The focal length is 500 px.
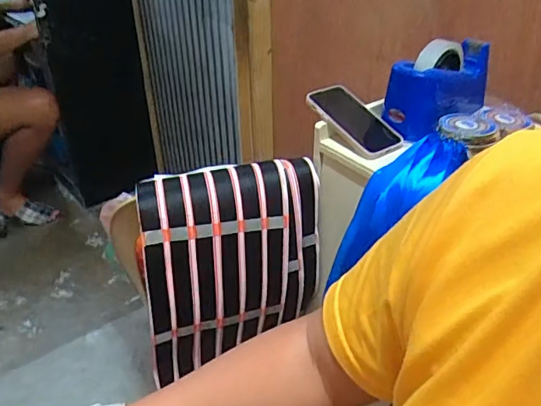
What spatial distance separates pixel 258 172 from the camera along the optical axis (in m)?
0.73

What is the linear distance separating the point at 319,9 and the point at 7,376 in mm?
1255

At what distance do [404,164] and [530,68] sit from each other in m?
0.47

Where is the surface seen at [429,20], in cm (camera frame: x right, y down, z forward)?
(35.0, -40.1, 109.8)

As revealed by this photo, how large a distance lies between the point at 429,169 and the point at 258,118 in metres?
1.07

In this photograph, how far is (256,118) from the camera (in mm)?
1638

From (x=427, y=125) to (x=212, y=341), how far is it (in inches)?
18.53

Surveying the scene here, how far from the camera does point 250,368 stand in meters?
0.43

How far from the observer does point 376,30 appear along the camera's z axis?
115.4cm

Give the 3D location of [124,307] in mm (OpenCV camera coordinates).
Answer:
(-474, 340, 1624)

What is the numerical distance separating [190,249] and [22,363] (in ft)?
3.29

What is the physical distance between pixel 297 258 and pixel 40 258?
4.421 ft

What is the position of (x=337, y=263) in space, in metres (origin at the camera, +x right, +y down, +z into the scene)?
(0.091, 0.082, 0.681)

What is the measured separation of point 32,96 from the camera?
1751 millimetres

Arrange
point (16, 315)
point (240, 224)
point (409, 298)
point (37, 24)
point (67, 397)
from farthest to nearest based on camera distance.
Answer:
point (37, 24)
point (16, 315)
point (67, 397)
point (240, 224)
point (409, 298)

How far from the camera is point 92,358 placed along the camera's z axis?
4.591 feet

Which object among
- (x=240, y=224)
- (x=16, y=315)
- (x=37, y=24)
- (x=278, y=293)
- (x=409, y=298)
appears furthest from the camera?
(x=37, y=24)

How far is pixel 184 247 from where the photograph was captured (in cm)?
69.5

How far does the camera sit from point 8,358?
4.720 ft

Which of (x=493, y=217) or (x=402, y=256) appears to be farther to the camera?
(x=402, y=256)

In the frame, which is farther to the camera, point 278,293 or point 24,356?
point 24,356

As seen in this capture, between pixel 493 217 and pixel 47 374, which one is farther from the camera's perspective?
pixel 47 374

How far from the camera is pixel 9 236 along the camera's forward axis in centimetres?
189.6
